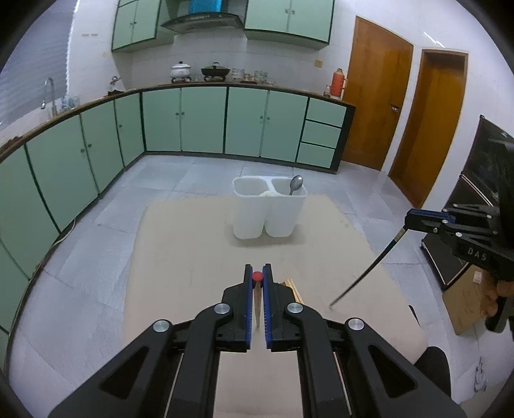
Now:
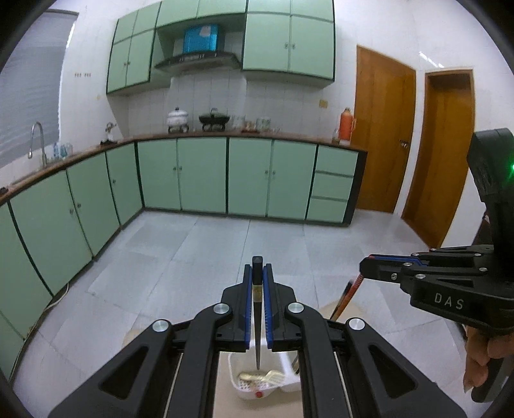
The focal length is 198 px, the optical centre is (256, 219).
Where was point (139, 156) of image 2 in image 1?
[143, 104]
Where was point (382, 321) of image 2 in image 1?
[361, 252]
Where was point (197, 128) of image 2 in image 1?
[199, 79]
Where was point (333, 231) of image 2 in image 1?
[321, 175]
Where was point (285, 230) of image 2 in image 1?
[276, 170]
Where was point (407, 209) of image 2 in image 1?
[394, 169]
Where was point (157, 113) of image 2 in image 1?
[160, 67]
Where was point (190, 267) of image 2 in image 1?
[189, 195]
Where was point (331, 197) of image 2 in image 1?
[319, 144]
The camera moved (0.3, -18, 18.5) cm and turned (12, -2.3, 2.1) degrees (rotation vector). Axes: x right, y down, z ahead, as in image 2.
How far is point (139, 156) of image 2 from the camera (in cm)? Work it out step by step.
Match in image 1: (143, 104)
Lens distortion: too large to triangulate
Estimated depth ≈ 160.6 cm
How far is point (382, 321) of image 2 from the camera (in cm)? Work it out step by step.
Match in image 1: (361, 252)
Lens distortion: too large to triangulate
Estimated depth ≈ 87.0 cm
